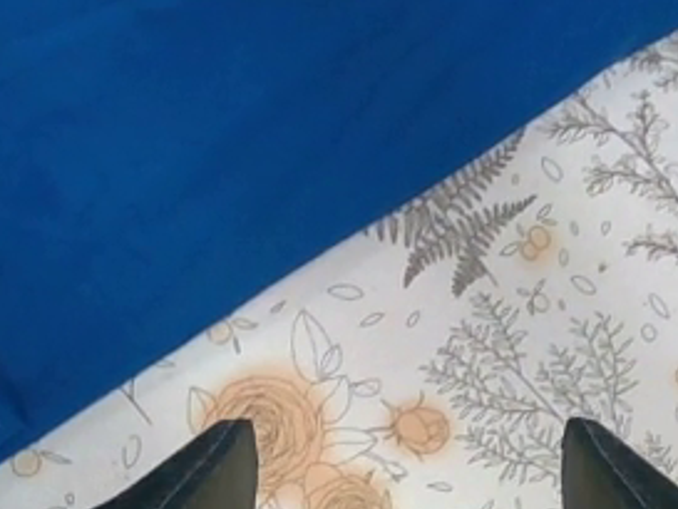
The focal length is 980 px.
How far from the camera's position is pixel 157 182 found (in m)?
0.337

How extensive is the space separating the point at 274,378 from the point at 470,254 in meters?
0.085

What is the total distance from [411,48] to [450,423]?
136mm

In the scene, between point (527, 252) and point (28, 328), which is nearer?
point (28, 328)

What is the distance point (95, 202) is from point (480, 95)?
0.140m

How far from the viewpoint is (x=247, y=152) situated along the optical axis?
34.2cm

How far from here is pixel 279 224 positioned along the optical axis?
0.339 meters

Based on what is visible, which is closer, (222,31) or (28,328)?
(28,328)

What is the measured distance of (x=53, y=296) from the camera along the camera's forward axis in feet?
1.072

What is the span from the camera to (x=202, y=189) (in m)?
0.338

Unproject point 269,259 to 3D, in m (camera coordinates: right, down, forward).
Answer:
(-0.023, 0.002, 0.337)

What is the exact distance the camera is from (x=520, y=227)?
1.187 feet

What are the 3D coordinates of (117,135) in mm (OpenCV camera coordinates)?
(-74, -40, 338)

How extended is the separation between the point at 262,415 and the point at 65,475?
0.067 metres

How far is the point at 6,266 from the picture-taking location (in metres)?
0.326

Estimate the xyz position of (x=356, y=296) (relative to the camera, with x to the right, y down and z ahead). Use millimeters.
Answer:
(7, 15, 349)

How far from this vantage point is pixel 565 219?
36.5 cm

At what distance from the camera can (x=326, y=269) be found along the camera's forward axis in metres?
0.348

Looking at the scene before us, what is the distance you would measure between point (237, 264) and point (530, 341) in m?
0.111

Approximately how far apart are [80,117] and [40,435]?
10.6 centimetres
